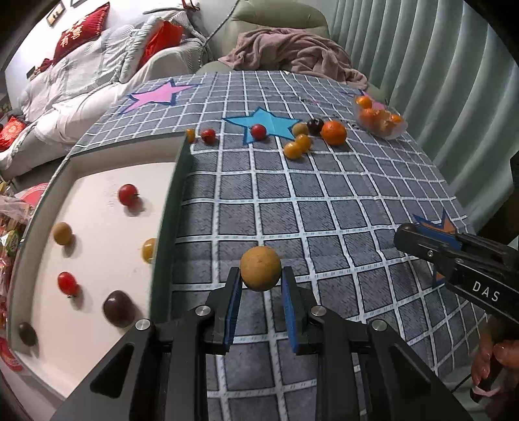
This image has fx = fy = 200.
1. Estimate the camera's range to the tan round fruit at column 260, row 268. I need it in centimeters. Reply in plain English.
Along the camera's viewing axis, the tan round fruit at column 260, row 268 is 10.8 cm out.
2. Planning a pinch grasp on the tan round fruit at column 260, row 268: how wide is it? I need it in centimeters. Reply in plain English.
In reality, the tan round fruit at column 260, row 268 is 2.4 cm wide.
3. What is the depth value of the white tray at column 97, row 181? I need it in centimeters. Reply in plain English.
The depth of the white tray at column 97, row 181 is 19.8 cm.
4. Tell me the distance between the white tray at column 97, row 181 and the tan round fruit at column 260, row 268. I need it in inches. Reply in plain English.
The straight-line distance between the white tray at column 97, row 181 and the tan round fruit at column 260, row 268 is 9.8 in.
